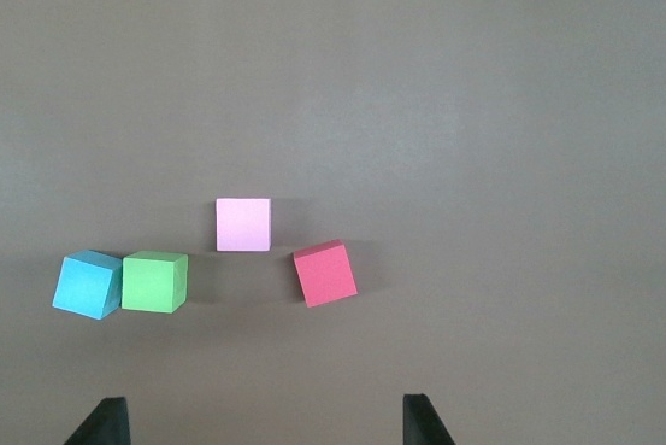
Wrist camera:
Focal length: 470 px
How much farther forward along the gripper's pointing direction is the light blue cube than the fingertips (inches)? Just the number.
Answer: 14.5
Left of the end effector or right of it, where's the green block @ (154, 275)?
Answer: left
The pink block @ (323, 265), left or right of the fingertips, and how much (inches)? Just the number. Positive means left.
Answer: -1.7
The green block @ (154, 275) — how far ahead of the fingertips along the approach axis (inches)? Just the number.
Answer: 14.5
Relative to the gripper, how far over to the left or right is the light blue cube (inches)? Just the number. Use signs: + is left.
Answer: 9.0
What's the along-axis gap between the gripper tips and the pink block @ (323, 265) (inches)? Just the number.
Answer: 14.5
